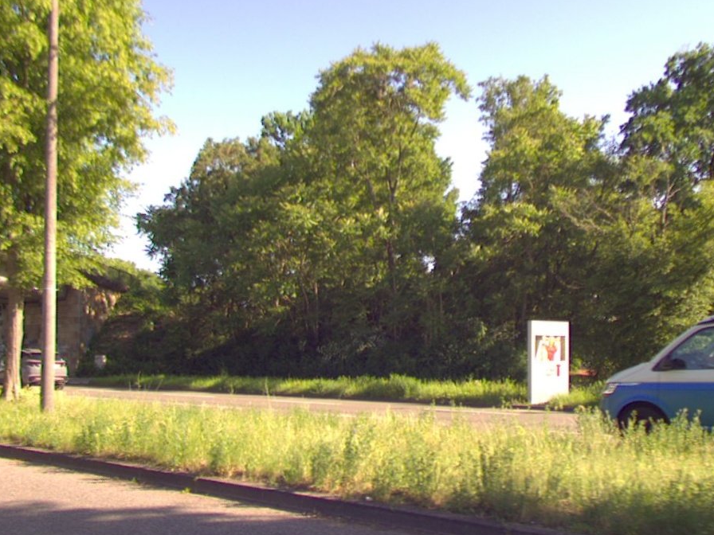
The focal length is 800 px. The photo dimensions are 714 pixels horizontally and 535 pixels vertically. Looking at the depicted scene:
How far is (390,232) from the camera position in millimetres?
34801

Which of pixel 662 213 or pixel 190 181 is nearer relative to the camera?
pixel 662 213

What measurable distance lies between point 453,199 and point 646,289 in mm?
31873

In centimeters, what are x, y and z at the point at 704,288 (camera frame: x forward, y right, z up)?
(2706, 1188, -71)

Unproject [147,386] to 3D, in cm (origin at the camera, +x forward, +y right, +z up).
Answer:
(3746, -995, -550)

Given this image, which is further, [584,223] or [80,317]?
[80,317]

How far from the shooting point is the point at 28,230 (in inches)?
630

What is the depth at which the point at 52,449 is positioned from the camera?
10.5m

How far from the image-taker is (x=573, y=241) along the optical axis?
3524cm

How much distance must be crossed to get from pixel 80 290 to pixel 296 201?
1998cm

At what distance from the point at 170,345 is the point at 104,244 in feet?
88.4

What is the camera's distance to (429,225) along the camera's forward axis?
32707mm

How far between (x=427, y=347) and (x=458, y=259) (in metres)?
4.30

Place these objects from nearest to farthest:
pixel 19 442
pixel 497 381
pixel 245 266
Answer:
pixel 19 442 → pixel 497 381 → pixel 245 266

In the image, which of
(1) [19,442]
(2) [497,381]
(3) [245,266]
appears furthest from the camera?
(3) [245,266]

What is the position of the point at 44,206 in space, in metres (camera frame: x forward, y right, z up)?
(17.60, -6.82, 1.27)

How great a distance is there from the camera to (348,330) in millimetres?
35345

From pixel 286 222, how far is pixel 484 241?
9.26 meters

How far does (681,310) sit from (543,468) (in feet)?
69.0

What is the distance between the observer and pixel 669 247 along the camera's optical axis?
27632mm

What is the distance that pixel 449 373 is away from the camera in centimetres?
3200

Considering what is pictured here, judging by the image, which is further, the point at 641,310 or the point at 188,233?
the point at 188,233

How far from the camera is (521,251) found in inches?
1346
